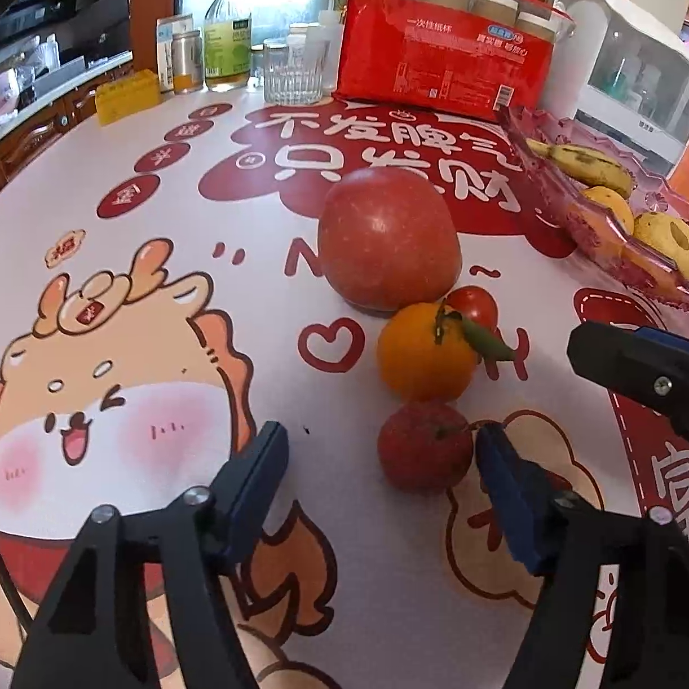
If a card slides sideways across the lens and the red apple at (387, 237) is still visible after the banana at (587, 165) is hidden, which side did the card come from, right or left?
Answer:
right
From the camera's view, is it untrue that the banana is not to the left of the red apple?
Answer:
no
